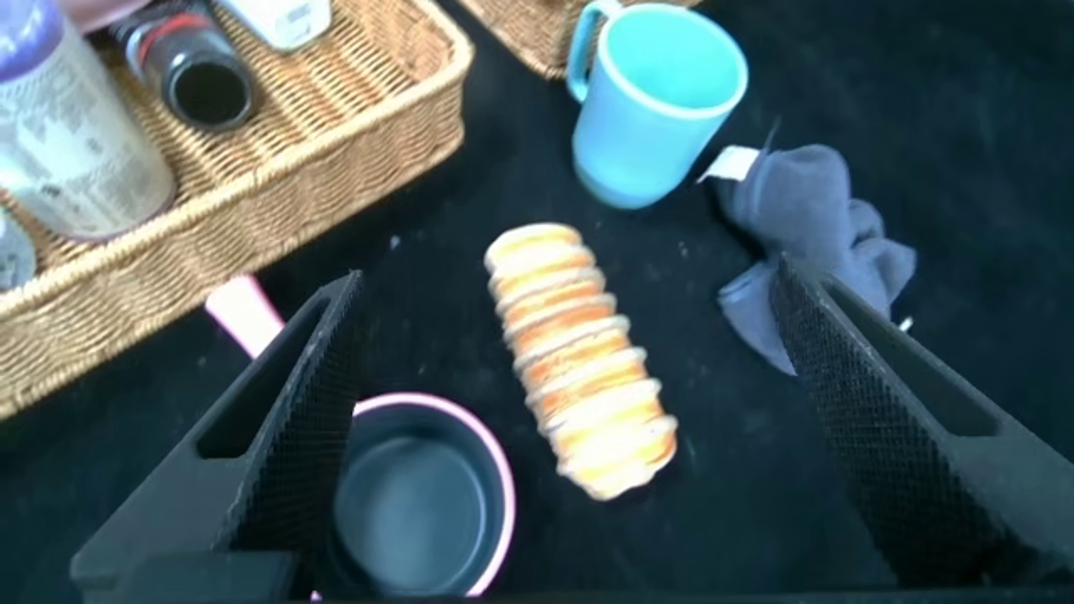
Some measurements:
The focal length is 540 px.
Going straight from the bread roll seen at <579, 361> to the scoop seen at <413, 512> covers 0.105 meters.
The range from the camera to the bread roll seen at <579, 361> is 0.262 meters.
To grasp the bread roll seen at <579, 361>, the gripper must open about 0.059 meters.
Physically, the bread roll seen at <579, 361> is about 0.142 meters in length.
